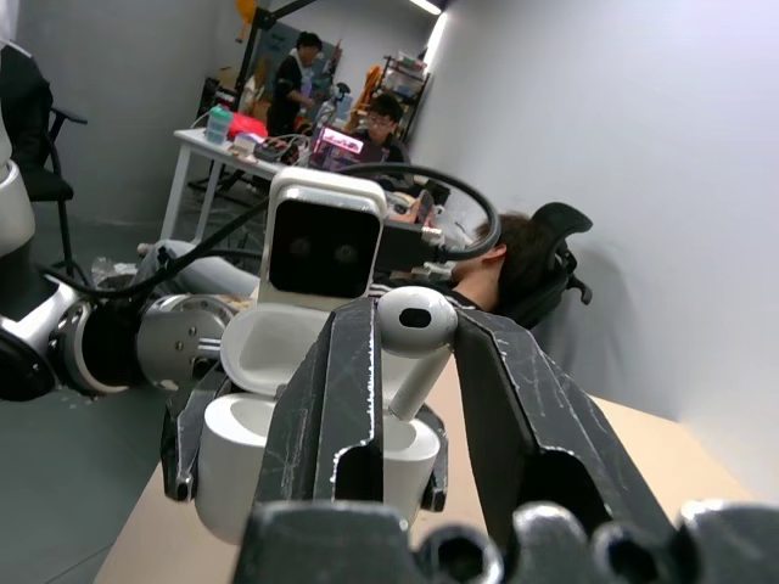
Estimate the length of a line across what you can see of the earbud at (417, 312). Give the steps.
Physical size ≈ 1.5 cm
Edge pixels: (417, 287), (417, 357)
Size in the image = 357 - 287 = 70 px
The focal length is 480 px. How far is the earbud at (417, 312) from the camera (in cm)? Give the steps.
Distance = focal length × physical size / size in the image = 480 × 1.5 / 70 = 10.3 cm
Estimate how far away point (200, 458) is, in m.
0.119
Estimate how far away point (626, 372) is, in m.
0.989
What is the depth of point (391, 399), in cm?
14.9
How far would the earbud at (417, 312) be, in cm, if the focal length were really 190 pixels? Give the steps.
Distance = focal length × physical size / size in the image = 190 × 1.5 / 70 = 4.1 cm
